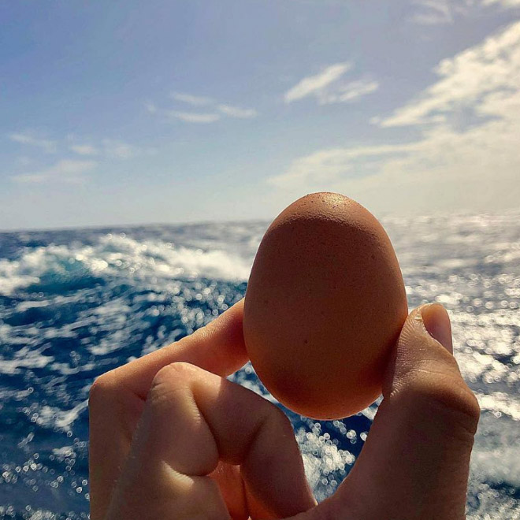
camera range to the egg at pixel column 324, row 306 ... 17 cm
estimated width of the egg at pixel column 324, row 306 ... 4 cm
